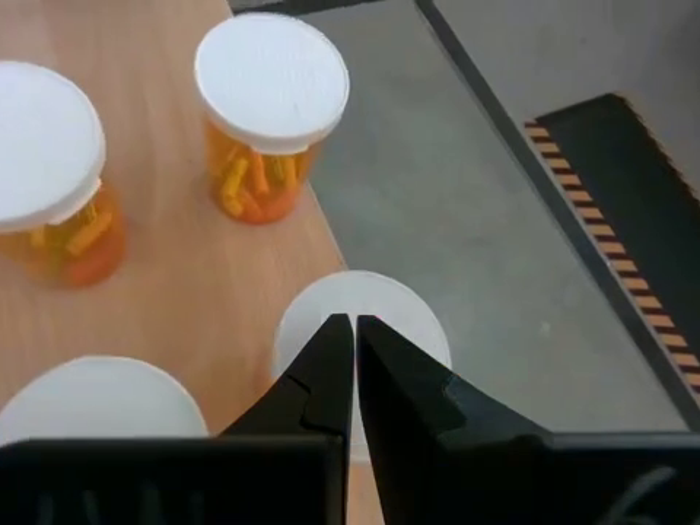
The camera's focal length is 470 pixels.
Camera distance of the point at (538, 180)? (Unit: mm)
1572 mm
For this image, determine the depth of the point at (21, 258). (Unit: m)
0.13 m
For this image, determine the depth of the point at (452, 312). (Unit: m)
1.33 m
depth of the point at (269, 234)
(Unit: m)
0.19 m
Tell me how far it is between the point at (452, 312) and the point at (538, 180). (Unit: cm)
58 cm
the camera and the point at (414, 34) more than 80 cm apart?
yes
